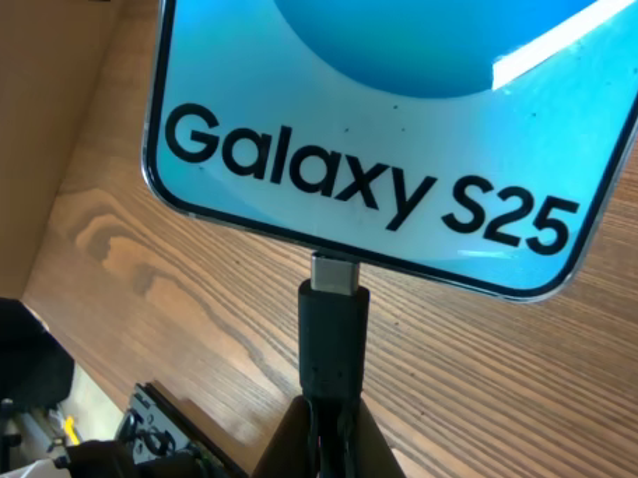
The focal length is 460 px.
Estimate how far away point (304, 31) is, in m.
0.062
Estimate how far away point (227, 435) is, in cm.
46.7
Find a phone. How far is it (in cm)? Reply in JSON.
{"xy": [395, 132], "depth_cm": 6.3}
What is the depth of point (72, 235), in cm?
71.6
